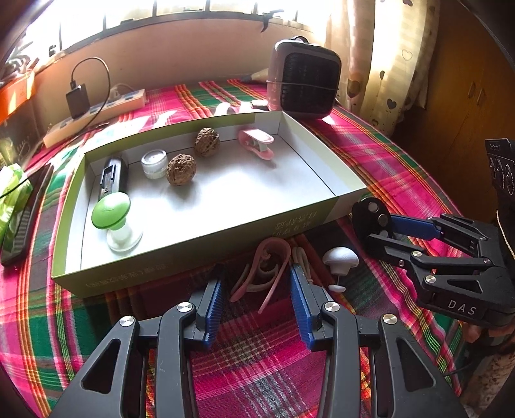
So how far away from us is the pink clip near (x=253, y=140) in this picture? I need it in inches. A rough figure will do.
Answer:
It's roughly 8 inches from the lens.
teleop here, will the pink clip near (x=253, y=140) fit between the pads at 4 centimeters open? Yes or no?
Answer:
Yes.
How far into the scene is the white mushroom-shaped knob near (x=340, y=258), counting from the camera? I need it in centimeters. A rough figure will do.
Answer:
Roughly 12 centimeters.
